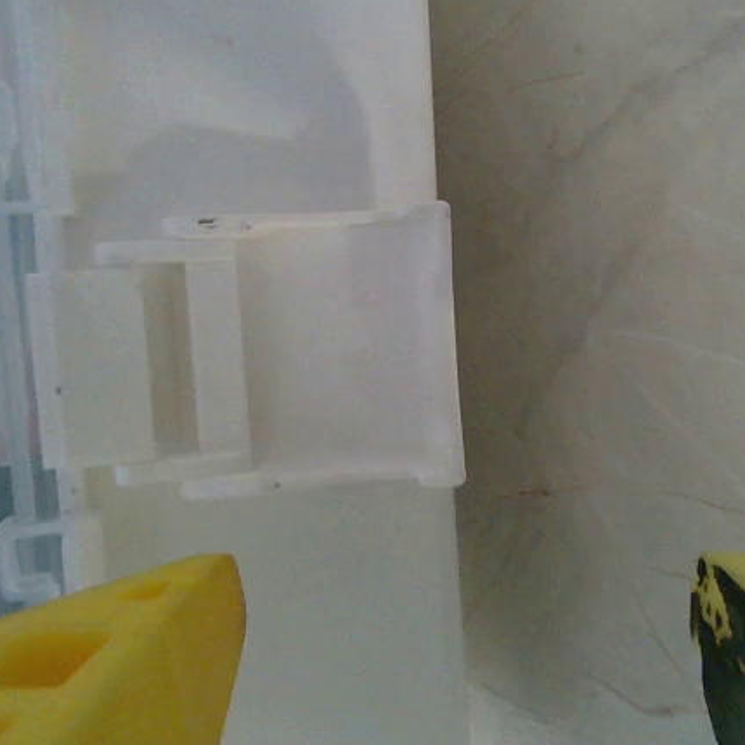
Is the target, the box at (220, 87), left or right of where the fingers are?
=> Left.
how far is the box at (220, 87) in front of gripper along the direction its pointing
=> Around 0.059 metres.
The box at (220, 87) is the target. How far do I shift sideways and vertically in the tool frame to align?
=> 0.043 metres to the left, 0.058 metres up.
